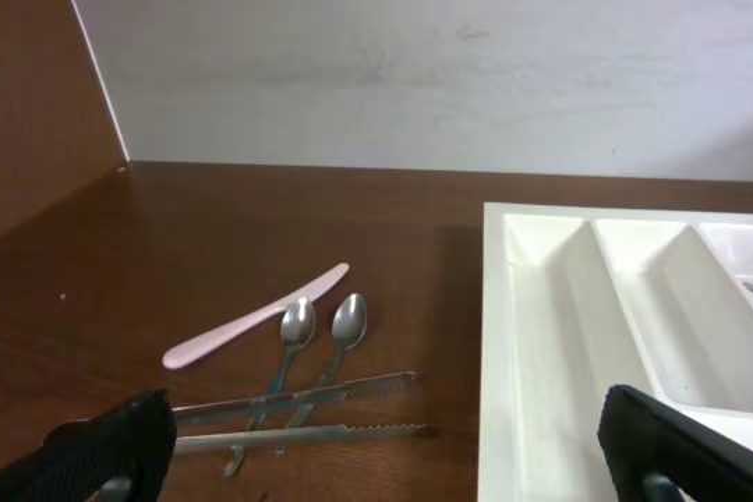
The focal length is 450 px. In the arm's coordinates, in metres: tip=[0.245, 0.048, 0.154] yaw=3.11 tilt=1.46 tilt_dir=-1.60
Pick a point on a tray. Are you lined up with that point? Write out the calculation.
Tray: pixel (619, 304)
Going straight down, the gripper lands: below the picture
Offset right in the picture ≈ 0.150 m
Offset up in the picture ≈ 0.177 m
Picture right, in the arm's axes = (cos(yaw), sin(yaw)) = (cos(3.11), sin(3.11)) = (-1.000, 0.032)
Picture up, in the arm's axes = (-sin(yaw), cos(yaw)) = (-0.032, -1.000)
Move = offset right × picture right + offset up × picture up = 0.150 × (-1.000, 0.032) + 0.177 × (-0.032, -1.000) = (-0.156, -0.172) m
New position = tip + move = (0.245, 0.048) + (-0.156, -0.172) = (0.089, -0.124) m
Length of the move = √((-0.156)² + (-0.172)²) = 0.232 m
Lined up (within 0.02 m)? 0.232 ≥ 0.02, so no
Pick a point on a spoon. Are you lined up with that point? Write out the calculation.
Spoon: pixel (350, 320)
Going straight down, the gripper lands: below the picture
Offset right in the picture ≈ -0.037 m
Offset up in the picture ≈ 0.206 m
Picture right, in the arm's axes = (cos(yaw), sin(yaw)) = (cos(3.11), sin(3.11)) = (-1.000, 0.032)
Picture up, in the arm's axes = (-sin(yaw), cos(yaw)) = (-0.032, -1.000)
Move = offset right × picture right + offset up × picture up = -0.037 × (-1.000, 0.032) + 0.206 × (-0.032, -1.000) = (0.030, -0.207) m
New position = tip + move = (0.245, 0.048) + (0.030, -0.207) = (0.275, -0.159) m
Length of the move = √(0.030² + (-0.207)²) = 0.209 m
Lined up (within 0.02 m)? 0.209 ≥ 0.02, so no
